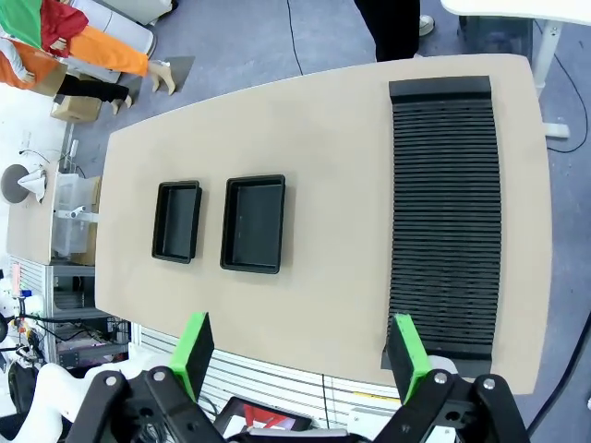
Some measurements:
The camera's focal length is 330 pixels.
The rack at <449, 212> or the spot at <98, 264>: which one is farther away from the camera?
the spot at <98, 264>
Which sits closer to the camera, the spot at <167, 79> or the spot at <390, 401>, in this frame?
the spot at <390, 401>
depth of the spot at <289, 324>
0.619 m
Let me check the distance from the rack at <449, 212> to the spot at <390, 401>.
0.434 m
